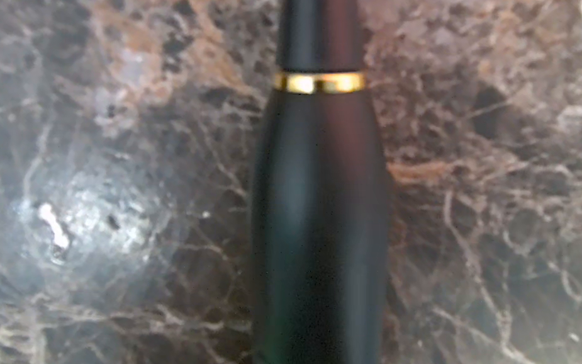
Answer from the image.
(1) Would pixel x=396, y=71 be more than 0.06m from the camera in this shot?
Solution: Yes
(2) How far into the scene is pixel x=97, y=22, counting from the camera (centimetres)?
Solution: 7.2cm
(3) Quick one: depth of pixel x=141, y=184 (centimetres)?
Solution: 8.1cm
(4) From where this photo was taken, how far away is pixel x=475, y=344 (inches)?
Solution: 3.8in
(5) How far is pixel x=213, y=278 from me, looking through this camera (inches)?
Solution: 3.5in
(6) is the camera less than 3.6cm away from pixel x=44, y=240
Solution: No
